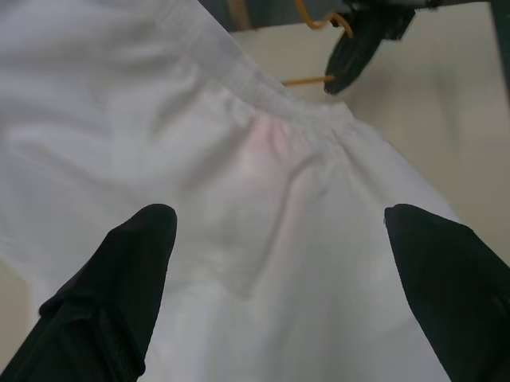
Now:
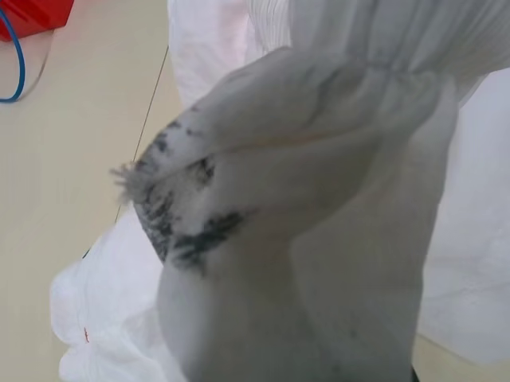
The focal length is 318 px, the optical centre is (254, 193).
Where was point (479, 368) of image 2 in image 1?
out of view
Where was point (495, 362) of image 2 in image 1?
out of view
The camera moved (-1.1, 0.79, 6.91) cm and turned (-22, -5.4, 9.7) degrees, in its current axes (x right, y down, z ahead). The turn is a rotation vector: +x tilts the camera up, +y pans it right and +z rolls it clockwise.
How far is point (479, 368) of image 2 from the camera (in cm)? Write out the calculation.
In image 1: out of view, so can't triangulate
Estimated depth ≈ 14.6 cm
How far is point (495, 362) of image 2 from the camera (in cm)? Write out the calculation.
In image 1: out of view, so can't triangulate
Estimated depth ≈ 14.4 cm
